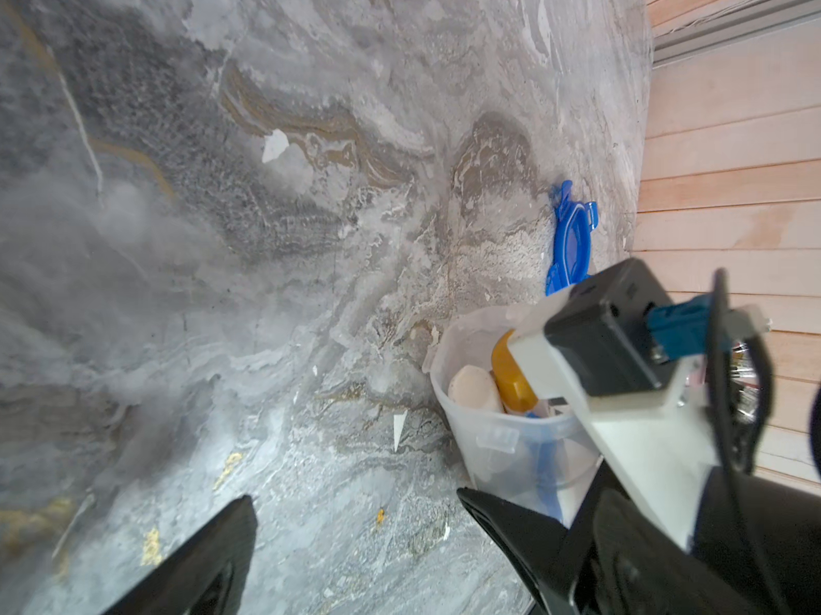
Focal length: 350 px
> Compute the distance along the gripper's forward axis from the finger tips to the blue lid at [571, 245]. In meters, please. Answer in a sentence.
In the pointing direction, the distance still to close between the jaws and the blue lid at [571, 245] is 0.270 meters.
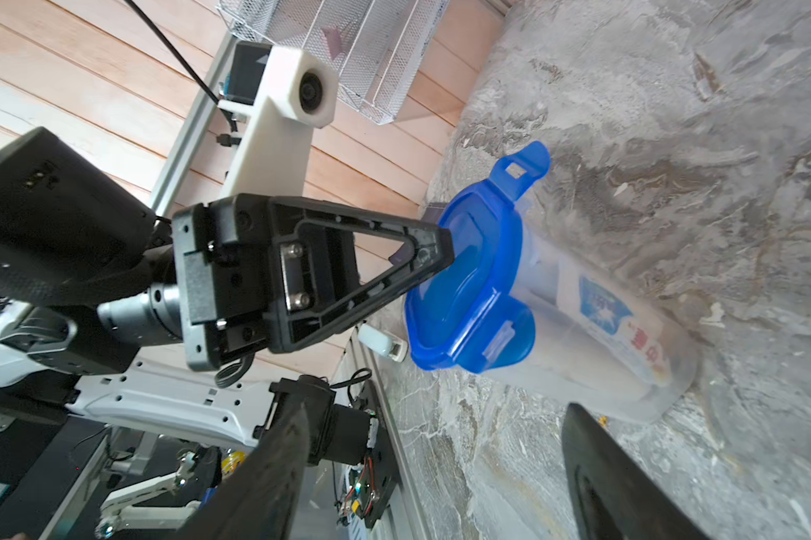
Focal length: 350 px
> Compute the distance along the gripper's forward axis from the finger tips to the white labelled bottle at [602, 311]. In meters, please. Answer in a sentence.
In the pointing direction, the distance still to close between the jaws and the white labelled bottle at [602, 311] is 0.070 meters.
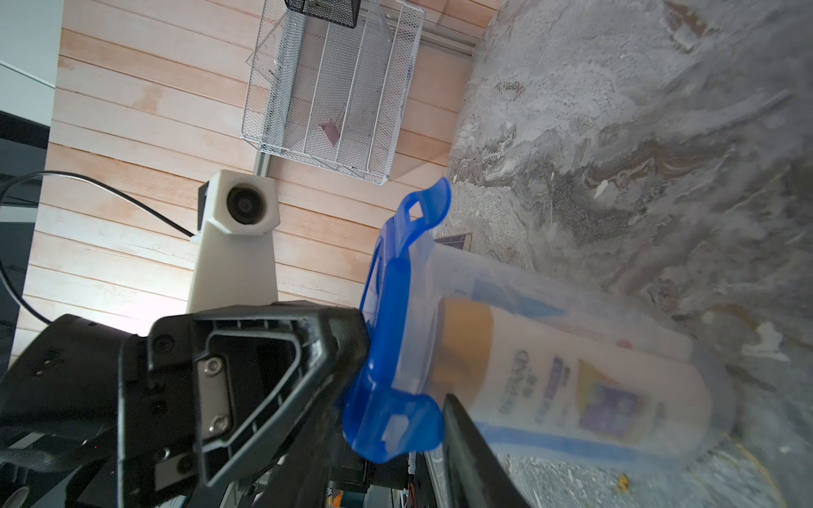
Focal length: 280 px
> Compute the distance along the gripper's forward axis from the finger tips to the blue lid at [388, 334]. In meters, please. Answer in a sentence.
In the pointing direction, the distance still to close between the jaws and the blue lid at [388, 334] is 0.005 meters.
